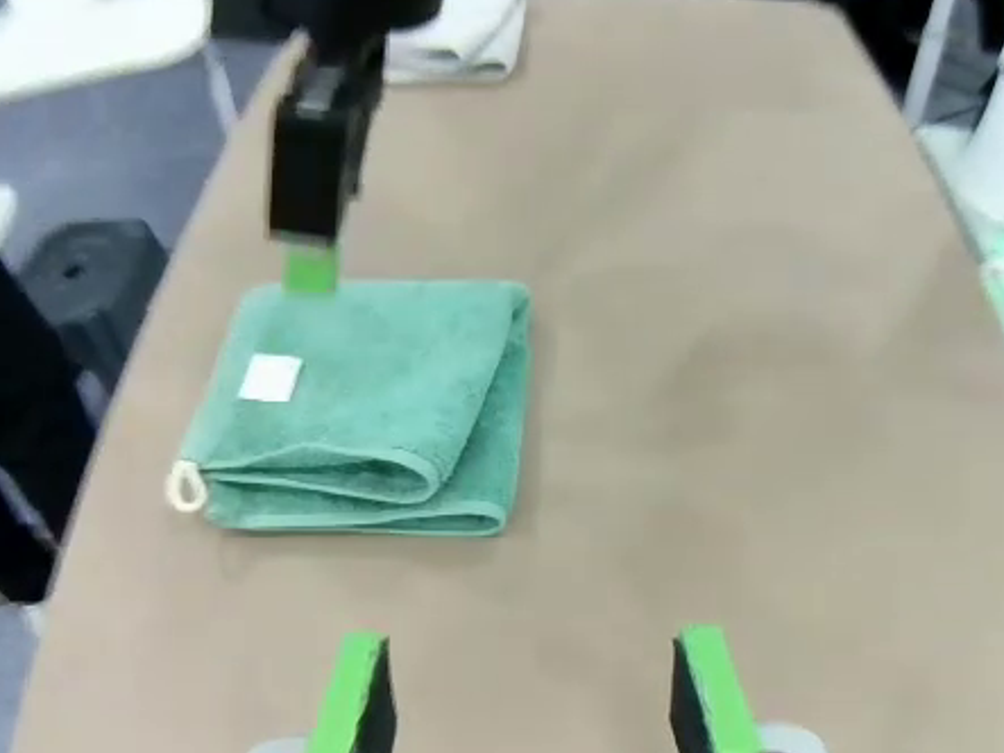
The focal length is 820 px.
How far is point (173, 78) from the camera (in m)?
2.45
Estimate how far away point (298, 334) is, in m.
0.49
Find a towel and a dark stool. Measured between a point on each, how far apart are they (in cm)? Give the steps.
Towel: at (361, 409), depth ≈ 46.0 cm
Dark stool: at (94, 273), depth ≈ 126.0 cm
Gap across the image ≈ 72.1 cm
Depth gap = 126.0 - 46.0 = 80.0 cm
Total distance = sqrt(gap across the image^2 + depth gap^2) = sqrt(72.1^2 + 80.0^2) = 107.7 cm
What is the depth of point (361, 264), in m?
0.55
